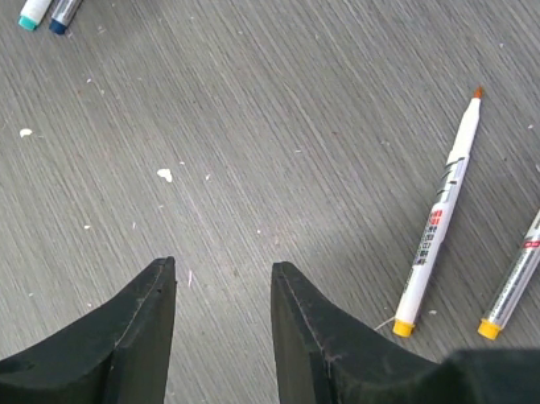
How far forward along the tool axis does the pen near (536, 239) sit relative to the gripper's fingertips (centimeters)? 6.9 centimeters
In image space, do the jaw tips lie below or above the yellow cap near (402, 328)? above
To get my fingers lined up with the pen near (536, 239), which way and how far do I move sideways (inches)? right by 6.0 inches
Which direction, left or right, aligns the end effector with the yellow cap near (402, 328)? right
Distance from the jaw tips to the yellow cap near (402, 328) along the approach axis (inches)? 1.7 inches
